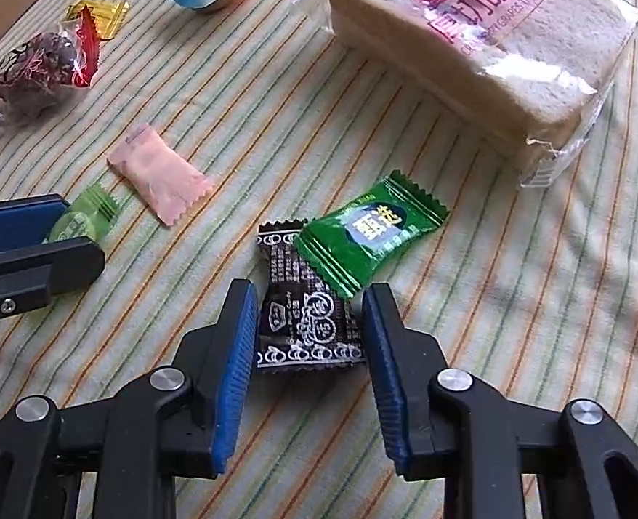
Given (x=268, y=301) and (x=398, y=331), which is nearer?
(x=398, y=331)

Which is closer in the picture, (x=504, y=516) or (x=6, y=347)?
(x=504, y=516)

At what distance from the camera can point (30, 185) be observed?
15.9 centimetres

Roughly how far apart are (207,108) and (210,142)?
18 mm

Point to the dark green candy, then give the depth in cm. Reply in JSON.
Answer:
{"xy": [370, 235], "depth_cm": 13.1}

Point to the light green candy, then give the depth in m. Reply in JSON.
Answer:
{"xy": [83, 212], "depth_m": 0.142}

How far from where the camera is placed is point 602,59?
4.63 inches

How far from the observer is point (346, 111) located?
0.16 metres

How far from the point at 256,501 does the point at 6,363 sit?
0.328 ft

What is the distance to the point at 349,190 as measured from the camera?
146mm

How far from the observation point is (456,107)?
14.2cm

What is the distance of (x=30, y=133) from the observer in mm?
171

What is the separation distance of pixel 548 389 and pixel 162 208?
136 millimetres

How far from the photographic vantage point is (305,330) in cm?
11.9

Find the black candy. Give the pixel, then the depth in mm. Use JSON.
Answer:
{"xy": [307, 321], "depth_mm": 120}

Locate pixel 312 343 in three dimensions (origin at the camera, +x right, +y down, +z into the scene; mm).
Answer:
(-2, 22, 118)

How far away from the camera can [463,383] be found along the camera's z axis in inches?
3.19

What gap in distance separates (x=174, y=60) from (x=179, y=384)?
0.507 feet

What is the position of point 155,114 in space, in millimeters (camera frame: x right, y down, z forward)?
(-67, -58, 168)
